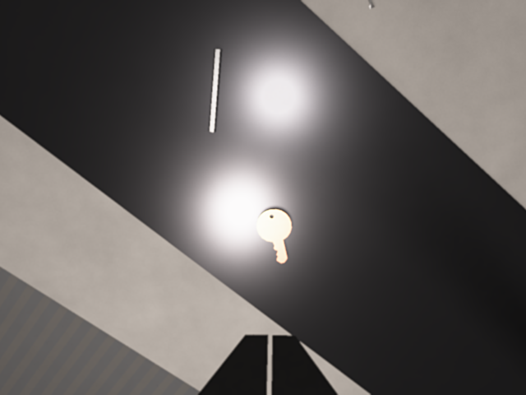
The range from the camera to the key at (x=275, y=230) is 0.385 meters.
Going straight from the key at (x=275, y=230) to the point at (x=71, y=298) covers 0.185 meters.
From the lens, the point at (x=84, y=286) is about 0.412 meters away.
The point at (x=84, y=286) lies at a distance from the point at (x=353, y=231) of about 0.228 meters.
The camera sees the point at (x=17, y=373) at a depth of 1.504 meters.
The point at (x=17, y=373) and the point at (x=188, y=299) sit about 1.368 meters from each other.
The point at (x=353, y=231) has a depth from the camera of 0.387 meters.
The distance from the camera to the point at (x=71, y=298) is 0.416 meters.
